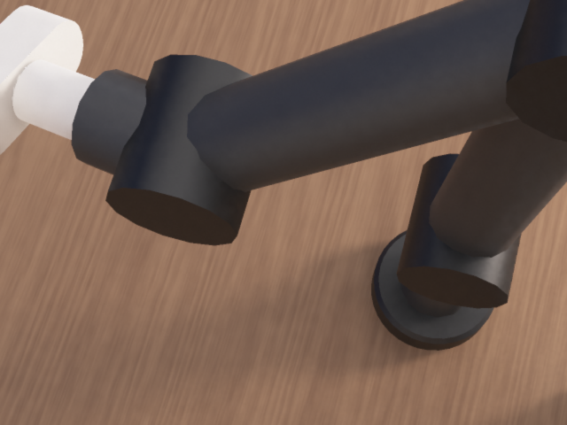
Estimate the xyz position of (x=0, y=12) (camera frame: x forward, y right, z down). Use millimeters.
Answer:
(1027, -291, -205)

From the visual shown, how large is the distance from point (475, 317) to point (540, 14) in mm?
480

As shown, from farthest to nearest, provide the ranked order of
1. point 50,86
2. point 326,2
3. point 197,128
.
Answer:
1. point 326,2
2. point 50,86
3. point 197,128

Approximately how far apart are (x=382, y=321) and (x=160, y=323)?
0.203 meters

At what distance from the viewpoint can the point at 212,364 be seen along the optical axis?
2.970ft

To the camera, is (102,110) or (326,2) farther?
(326,2)

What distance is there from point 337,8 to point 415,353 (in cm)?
36.7

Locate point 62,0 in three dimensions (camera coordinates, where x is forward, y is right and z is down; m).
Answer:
(1.033, -0.228, -0.219)

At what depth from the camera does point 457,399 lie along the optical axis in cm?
89.7

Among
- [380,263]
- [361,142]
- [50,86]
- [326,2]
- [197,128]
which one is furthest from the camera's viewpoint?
[326,2]

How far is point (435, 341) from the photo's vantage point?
2.891ft

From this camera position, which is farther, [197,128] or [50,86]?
[50,86]

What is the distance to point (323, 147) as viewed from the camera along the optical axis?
21.49 inches

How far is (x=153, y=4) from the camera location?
1032 mm

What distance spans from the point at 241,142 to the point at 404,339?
38.8cm

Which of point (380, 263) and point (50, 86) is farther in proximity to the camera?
point (380, 263)

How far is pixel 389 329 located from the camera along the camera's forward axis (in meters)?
0.909

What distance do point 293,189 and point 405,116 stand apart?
17.98 inches

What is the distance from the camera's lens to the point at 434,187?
2.467 ft

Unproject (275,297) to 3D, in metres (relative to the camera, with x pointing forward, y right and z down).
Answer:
(0.927, -0.008, 0.079)

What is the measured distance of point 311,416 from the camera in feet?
2.920

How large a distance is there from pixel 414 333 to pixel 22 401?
35.3 centimetres

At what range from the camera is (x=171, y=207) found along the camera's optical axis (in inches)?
23.66
